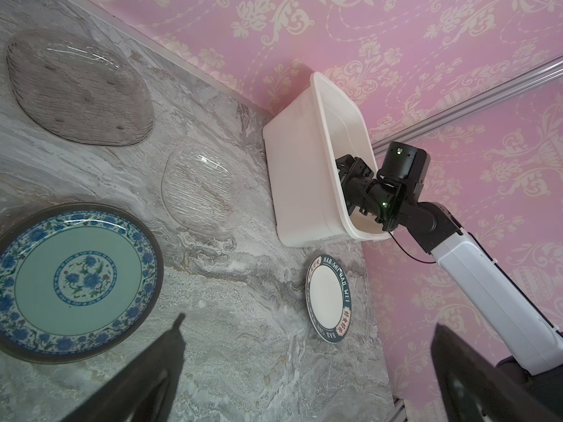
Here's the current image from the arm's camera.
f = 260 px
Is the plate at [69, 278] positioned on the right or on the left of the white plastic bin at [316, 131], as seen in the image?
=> left
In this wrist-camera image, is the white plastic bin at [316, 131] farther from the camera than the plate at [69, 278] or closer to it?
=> farther
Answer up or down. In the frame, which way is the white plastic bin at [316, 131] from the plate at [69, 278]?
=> up
